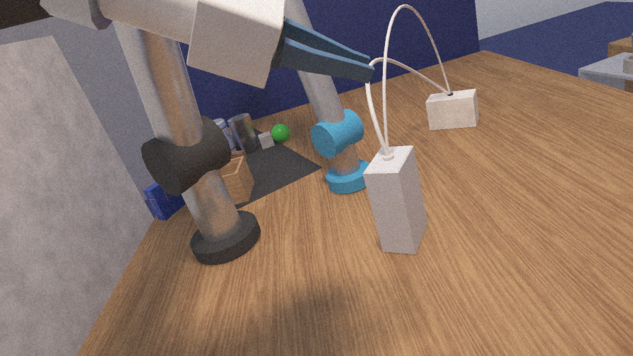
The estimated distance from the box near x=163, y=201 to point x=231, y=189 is 18.2cm.
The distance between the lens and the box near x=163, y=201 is 95.6cm.
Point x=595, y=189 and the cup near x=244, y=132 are 87.6cm apart.
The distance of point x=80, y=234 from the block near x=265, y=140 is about 65.2cm.
